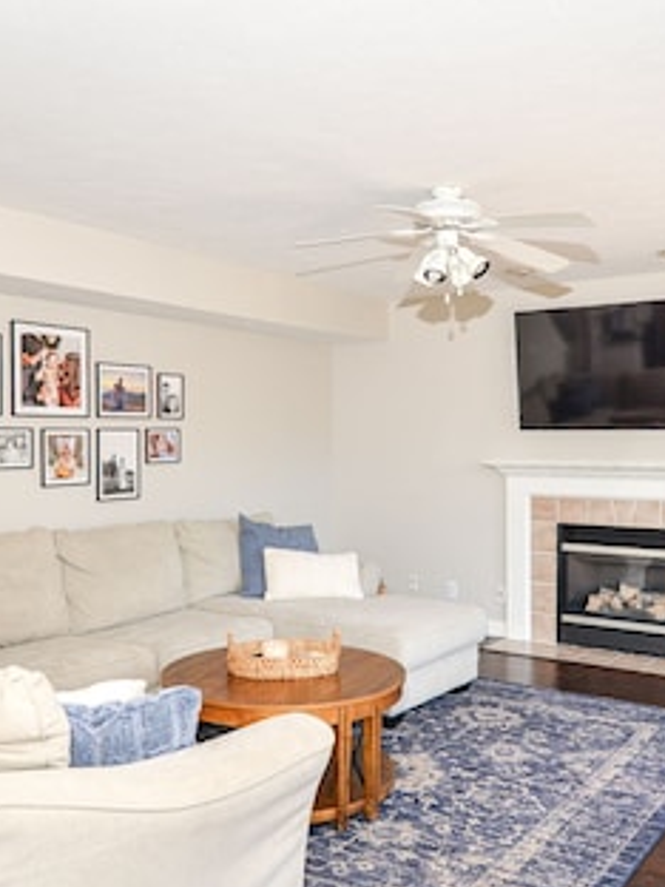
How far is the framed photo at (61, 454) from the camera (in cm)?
503.5
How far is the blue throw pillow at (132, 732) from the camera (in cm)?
210.9
